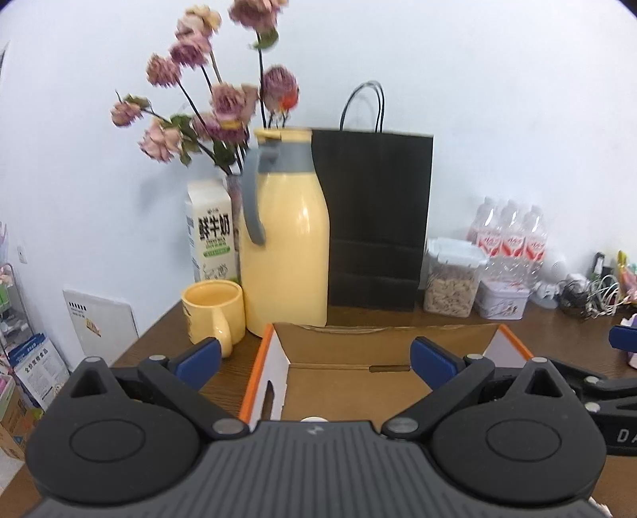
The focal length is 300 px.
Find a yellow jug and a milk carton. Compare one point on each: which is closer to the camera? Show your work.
Yellow jug: at (284, 223), depth ~ 39.0 cm
Milk carton: at (209, 207), depth ~ 48.2 cm
Comparison: 39.0 < 48.2
Answer: yellow jug
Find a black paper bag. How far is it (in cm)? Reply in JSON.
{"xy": [374, 179], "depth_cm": 49.0}
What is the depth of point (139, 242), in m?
0.733
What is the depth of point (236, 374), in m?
0.370
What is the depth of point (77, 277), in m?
0.831
